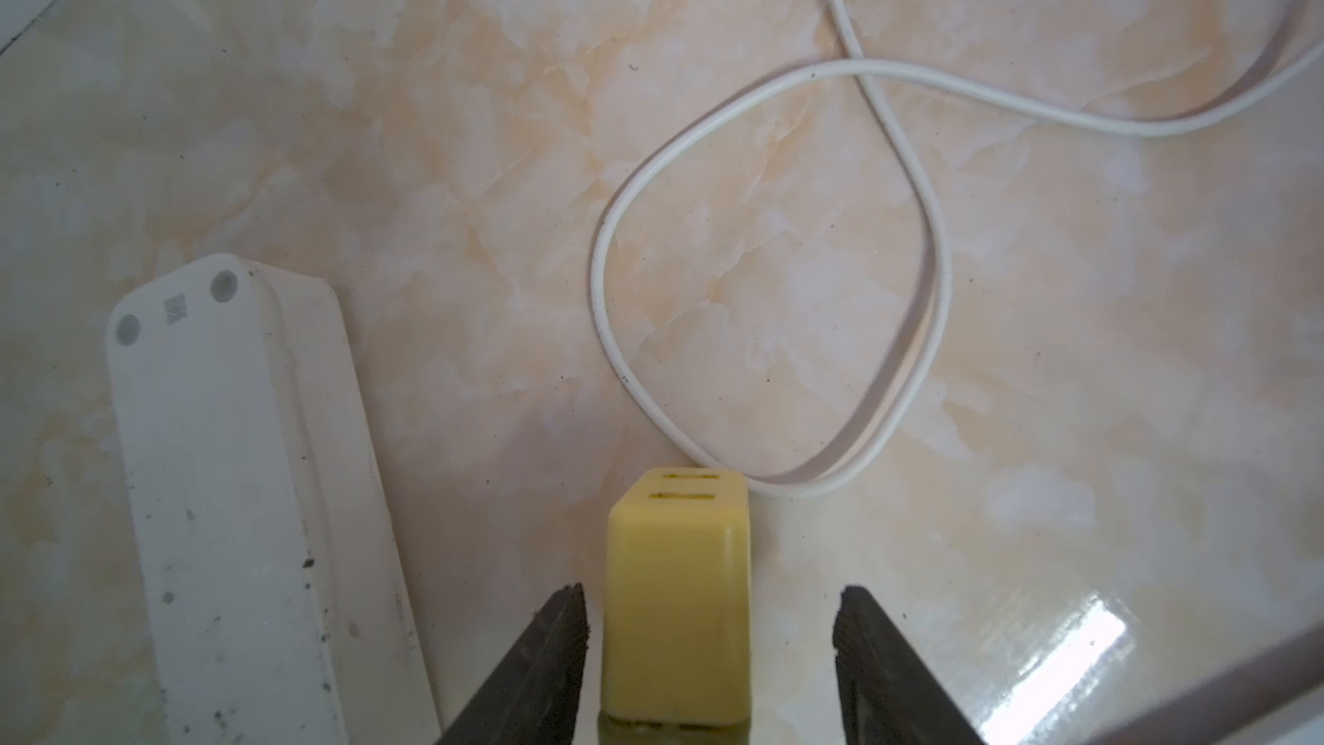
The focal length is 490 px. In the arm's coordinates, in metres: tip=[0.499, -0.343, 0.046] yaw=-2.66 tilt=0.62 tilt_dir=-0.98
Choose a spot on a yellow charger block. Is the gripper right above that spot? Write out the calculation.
Yellow charger block: pixel (671, 651)
Where the gripper would land: (702, 620)
Error right in the picture ≈ -0.004 m
Error up in the picture ≈ 0.001 m
Picture right, in the arm's axes = (cos(yaw), sin(yaw)) = (cos(-2.66), sin(-2.66)) = (-0.886, -0.463)
Picture up, in the arm's axes = (-sin(yaw), cos(yaw)) = (0.463, -0.886)
Move = error right × picture right + error up × picture up = -0.004 × (-0.886, -0.463) + 0.001 × (0.463, -0.886) = (0.004, 0.001) m
Target = tip + move = (0.499, -0.343) + (0.004, 0.001) = (0.503, -0.342) m
Length of the move = √(0.004² + 0.001²) = 0.004 m
Lined up (within 0.02 m)? 0.004 < 0.02, so yes
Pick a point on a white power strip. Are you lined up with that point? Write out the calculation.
White power strip: pixel (225, 491)
Where the gripper would land: (702, 620)
Error right in the picture ≈ -0.102 m
Error up in the picture ≈ 0.023 m
Picture right, in the arm's axes = (cos(yaw), sin(yaw)) = (cos(-2.66), sin(-2.66)) = (-0.886, -0.463)
Picture up, in the arm's axes = (-sin(yaw), cos(yaw)) = (0.463, -0.886)
Move = error right × picture right + error up × picture up = -0.102 × (-0.886, -0.463) + 0.023 × (0.463, -0.886) = (0.101, 0.027) m
Target = tip + move = (0.499, -0.343) + (0.101, 0.027) = (0.600, -0.316) m
Length of the move = √(0.101² + 0.027²) = 0.105 m
Lined up (within 0.02 m)? 0.105 ≥ 0.02, so no
